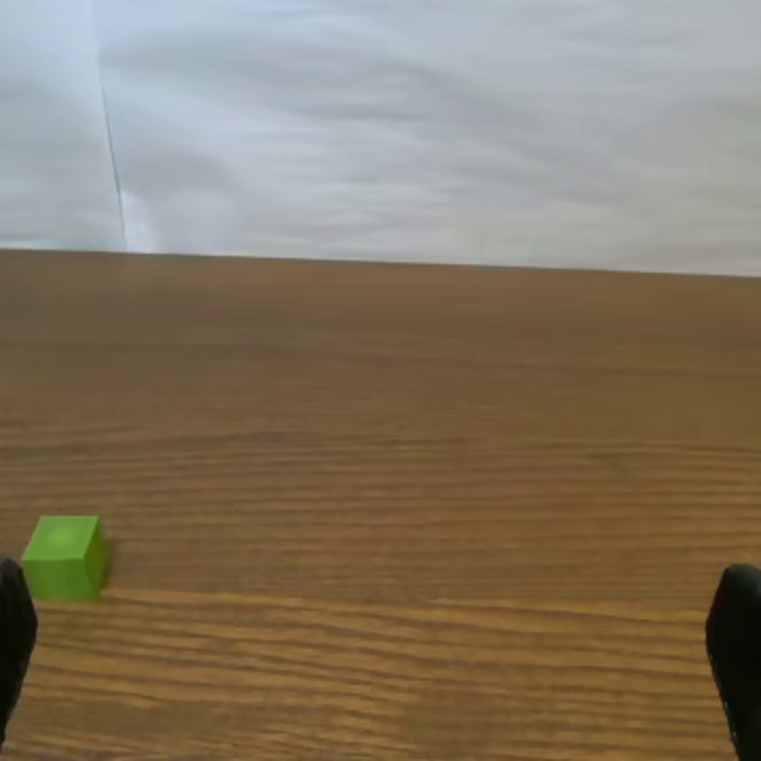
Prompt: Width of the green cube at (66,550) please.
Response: 35mm

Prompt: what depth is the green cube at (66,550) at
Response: 301mm

